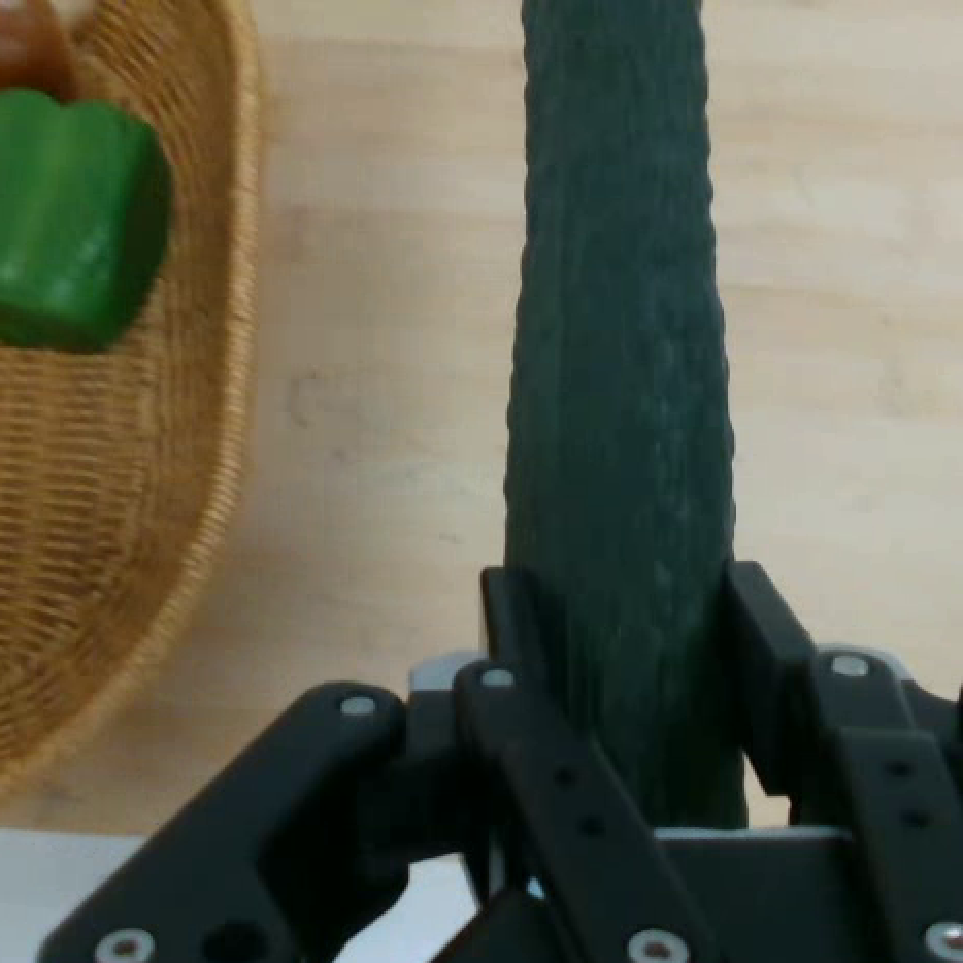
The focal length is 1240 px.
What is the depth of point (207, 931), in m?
0.104
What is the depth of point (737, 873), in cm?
11.3
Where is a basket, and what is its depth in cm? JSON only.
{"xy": [25, 566], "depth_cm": 44.0}
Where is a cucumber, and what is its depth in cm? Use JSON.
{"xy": [621, 438], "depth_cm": 18.6}
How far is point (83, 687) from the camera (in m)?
0.393
